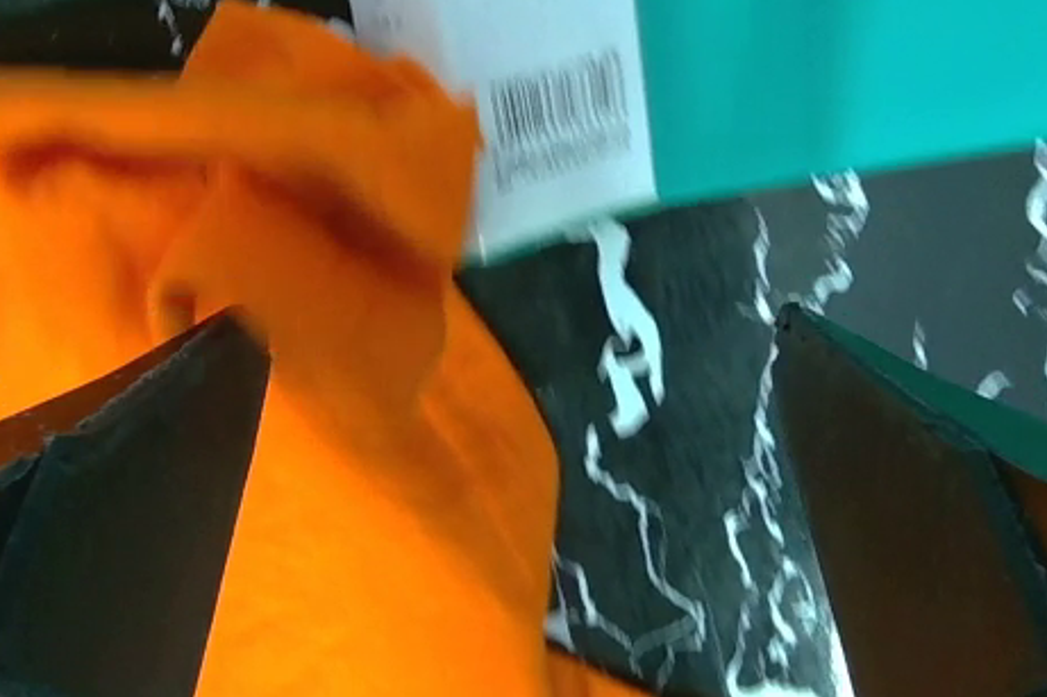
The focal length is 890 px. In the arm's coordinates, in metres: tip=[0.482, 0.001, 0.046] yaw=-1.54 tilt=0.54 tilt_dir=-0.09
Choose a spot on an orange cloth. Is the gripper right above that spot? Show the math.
Orange cloth: pixel (7, 230)
Where the gripper would land: (504, 255)
Offset right in the picture: about -0.090 m
Offset up in the picture: about 0.015 m
Picture right, in the arm's axes = (cos(yaw), sin(yaw)) = (cos(-1.54), sin(-1.54)) = (0.031, -1.000)
Picture up, in the arm's axes = (-sin(yaw), cos(yaw)) = (1.000, 0.031)
Move = offset right * picture right + offset up * picture up = -0.090 * (0.031, -1.000) + 0.015 * (1.000, 0.031) = (0.012, 0.090) m
New position = tip + move = (0.482, 0.001) + (0.012, 0.090) = (0.494, 0.091) m
Length of the move = sqrt(0.012^2 + 0.090^2) = 0.091 m
Lined up (within 0.02 m)? 0.091 >= 0.02, so no
